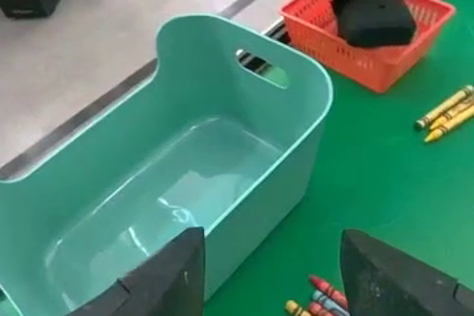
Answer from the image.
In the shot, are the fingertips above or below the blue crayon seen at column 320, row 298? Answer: above
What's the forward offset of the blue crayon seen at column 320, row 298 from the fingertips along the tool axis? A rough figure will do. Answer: 18 cm
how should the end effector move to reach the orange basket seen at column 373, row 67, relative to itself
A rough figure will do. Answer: 13 cm to the right, 1 cm up and 34 cm forward
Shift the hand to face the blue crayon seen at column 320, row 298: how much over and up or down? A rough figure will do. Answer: 6 cm to the right and 15 cm down
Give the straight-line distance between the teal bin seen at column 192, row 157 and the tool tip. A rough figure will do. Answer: 33 cm
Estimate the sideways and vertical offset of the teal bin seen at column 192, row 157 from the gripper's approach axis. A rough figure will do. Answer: 5 cm to the left and 8 cm down
